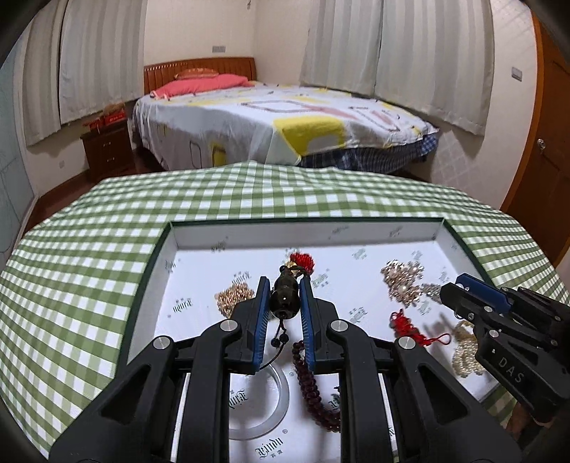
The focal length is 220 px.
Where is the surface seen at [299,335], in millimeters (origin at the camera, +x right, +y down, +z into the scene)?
(11, 80, 154)

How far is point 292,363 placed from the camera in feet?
0.444

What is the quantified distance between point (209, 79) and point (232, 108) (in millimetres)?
1549

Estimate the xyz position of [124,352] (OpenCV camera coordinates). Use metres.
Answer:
(-0.105, 0.080, 0.097)

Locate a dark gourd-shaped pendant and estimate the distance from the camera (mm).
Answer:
(285, 299), 110 mm

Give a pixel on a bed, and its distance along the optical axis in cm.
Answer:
(285,121), 42.5 cm

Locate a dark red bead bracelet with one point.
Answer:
(314, 385)

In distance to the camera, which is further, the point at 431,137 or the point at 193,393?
the point at 431,137

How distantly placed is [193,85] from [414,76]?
68.40 inches

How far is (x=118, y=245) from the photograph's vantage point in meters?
0.213

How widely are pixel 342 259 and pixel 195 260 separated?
14.8 cm

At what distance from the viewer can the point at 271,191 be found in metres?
0.304

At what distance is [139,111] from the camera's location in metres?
1.350

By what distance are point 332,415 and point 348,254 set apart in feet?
0.518

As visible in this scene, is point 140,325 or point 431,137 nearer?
point 140,325

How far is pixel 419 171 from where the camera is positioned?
1429 millimetres

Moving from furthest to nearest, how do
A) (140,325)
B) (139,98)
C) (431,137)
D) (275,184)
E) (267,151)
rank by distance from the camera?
1. (139,98)
2. (431,137)
3. (267,151)
4. (275,184)
5. (140,325)

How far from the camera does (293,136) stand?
427 mm

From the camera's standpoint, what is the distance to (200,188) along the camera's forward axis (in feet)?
1.024

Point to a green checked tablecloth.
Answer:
[89, 267]

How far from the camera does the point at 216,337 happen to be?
0.069m

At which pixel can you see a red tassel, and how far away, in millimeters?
(303, 262), 202 millimeters

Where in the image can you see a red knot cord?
(410, 328)
